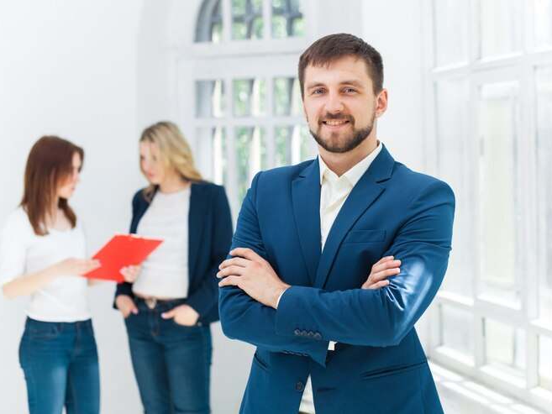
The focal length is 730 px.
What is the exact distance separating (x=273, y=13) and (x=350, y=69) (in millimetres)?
2518

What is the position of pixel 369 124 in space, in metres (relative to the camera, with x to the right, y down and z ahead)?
(0.24, -0.21, 1.87)

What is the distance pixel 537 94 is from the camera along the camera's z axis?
8.83 ft

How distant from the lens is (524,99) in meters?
2.70

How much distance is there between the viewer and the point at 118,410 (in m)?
4.34

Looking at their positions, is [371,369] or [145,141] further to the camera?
[145,141]

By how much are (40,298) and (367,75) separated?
184 centimetres

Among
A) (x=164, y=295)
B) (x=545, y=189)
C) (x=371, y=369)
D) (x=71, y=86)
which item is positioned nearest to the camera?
(x=371, y=369)

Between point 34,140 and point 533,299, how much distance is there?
269 cm

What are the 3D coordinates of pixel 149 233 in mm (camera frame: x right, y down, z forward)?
(-584, 124, 3365)

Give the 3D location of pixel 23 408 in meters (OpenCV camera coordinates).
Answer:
(-1.38, 1.11, 4.02)

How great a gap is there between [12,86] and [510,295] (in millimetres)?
2725

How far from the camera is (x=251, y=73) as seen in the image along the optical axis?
14.0ft

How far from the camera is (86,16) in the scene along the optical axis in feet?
13.6

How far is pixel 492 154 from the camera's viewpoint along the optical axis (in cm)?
298

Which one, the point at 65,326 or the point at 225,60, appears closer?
the point at 65,326

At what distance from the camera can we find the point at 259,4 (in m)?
4.27

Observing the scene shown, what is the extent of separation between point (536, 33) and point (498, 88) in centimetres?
29

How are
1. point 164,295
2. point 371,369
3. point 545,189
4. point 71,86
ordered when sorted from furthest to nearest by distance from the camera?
point 71,86, point 164,295, point 545,189, point 371,369

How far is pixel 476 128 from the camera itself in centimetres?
306

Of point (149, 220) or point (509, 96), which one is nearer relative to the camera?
point (509, 96)

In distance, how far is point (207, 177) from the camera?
452 centimetres

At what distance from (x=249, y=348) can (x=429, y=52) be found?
1960 mm
